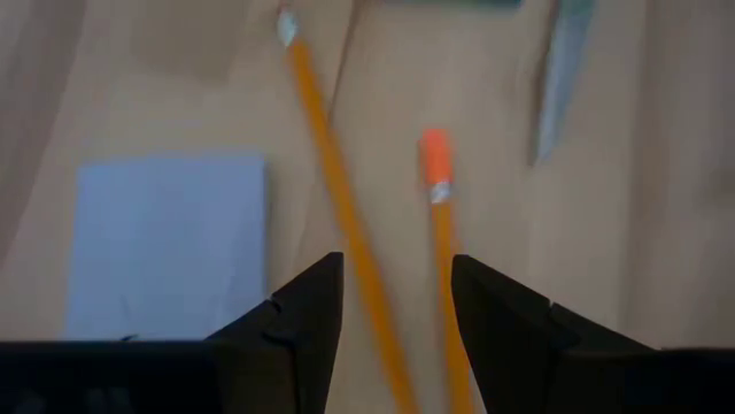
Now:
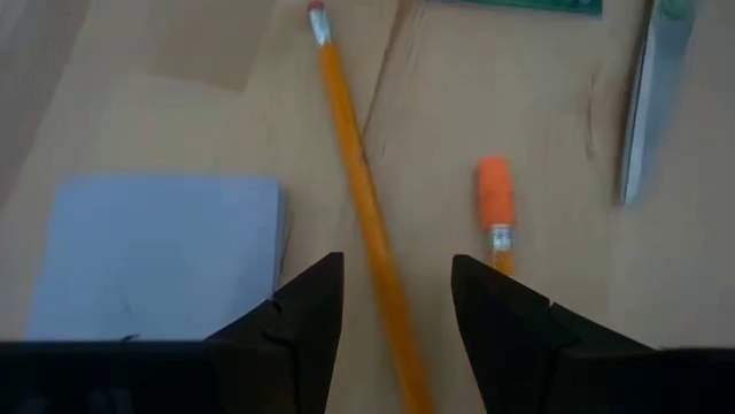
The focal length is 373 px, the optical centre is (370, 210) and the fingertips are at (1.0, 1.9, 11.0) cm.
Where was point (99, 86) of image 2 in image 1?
[103, 79]
